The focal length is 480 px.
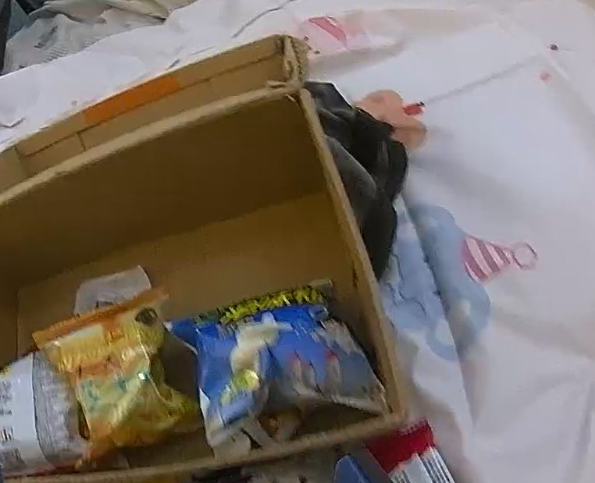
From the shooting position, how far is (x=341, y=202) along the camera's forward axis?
225 mm

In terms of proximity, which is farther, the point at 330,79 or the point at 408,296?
the point at 330,79

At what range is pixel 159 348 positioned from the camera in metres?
0.272

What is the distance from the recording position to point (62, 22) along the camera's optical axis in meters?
0.856

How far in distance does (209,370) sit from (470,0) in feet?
1.724

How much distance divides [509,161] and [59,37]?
846mm

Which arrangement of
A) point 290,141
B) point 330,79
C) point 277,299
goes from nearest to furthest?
point 277,299 → point 290,141 → point 330,79

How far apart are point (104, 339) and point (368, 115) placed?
0.829ft

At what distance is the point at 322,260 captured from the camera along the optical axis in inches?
12.74

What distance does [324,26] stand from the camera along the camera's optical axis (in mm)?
518

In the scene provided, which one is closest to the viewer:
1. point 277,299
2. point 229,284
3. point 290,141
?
point 277,299

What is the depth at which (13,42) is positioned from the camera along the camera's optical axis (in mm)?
876

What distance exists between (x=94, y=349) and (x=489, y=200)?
0.935ft

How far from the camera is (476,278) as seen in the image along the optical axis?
296 millimetres

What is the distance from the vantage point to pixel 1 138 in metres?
0.572

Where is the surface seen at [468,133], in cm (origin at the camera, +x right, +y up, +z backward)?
(14.3, 9.1, -37.2)

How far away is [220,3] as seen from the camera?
743 millimetres

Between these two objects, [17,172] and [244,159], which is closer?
[244,159]

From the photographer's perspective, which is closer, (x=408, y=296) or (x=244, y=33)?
(x=408, y=296)

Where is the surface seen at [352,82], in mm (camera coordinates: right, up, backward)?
(62, 162, -474)

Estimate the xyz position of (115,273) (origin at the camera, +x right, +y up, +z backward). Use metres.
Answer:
(-0.138, -0.023, -0.348)

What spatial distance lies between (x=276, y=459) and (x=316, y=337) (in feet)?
0.243

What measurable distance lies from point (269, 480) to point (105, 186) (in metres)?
0.206
